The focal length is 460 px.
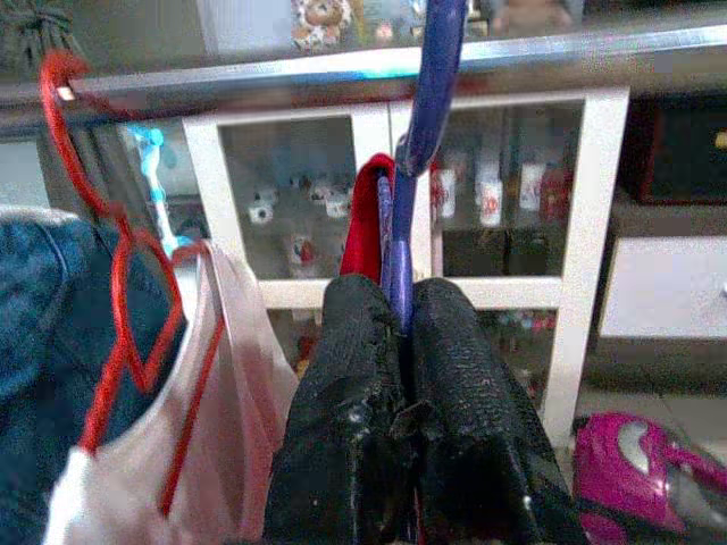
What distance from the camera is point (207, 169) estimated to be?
0.842 m

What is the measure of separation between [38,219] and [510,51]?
0.229 meters

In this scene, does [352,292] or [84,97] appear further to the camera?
[84,97]

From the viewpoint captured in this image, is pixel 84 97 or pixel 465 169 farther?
pixel 465 169

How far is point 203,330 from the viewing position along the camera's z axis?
28.1cm

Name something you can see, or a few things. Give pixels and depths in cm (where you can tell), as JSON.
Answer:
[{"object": "white cabinet", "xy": [591, 227], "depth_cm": 79.7}, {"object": "purple hanger", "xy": [423, 136]}, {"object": "steel rail", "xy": [341, 65], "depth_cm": 15.4}, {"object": "red hanger", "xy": [126, 294]}]

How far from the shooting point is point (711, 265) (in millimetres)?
796

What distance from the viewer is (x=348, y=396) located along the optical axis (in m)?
0.062

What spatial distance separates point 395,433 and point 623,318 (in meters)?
0.943

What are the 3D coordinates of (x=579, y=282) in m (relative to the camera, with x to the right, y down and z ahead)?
(0.407, 0.028, 0.838)

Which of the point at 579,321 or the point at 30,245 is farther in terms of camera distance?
the point at 579,321

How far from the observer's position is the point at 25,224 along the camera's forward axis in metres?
0.222

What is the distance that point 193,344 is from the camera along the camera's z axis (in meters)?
0.269

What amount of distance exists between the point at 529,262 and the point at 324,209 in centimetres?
40.7

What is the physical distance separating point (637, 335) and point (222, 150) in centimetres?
85.5

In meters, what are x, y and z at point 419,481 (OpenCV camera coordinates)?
(0.008, 0.029, 0.062)

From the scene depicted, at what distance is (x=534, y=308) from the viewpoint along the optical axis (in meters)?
0.886

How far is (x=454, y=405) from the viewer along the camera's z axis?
0.199ft
